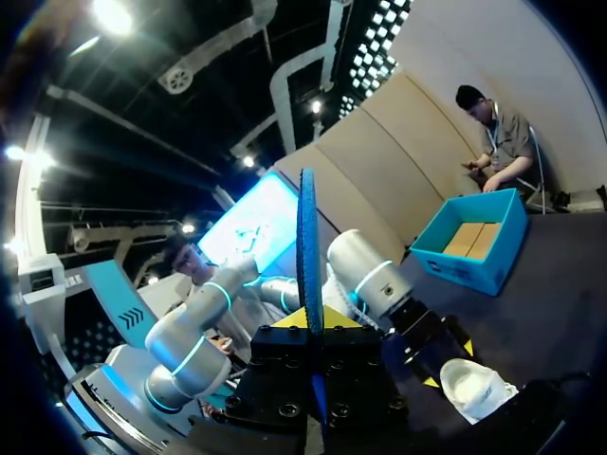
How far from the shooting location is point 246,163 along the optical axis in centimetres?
583.6

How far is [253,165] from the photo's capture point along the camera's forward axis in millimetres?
6015

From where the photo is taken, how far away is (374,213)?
2301mm

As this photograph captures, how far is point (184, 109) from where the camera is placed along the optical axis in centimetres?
295.0

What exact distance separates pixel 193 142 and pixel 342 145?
3.937 m

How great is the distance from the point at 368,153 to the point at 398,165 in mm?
411

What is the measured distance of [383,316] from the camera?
1.107 feet

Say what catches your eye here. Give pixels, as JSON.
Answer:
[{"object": "thin dark strip", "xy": [309, 236]}]

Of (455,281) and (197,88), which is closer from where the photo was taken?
(455,281)

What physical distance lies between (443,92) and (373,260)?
194.9cm

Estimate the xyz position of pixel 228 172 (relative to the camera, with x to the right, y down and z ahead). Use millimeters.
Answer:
(-2789, -1917, 5629)

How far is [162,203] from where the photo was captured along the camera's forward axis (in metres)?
4.547

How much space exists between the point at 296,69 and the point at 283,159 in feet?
12.352

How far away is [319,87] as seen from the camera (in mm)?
4778

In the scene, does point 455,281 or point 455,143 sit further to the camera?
point 455,143

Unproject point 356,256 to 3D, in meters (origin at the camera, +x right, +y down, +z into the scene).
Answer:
(0.076, 0.046, 0.384)

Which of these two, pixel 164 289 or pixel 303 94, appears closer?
pixel 164 289

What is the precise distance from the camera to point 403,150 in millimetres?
2199
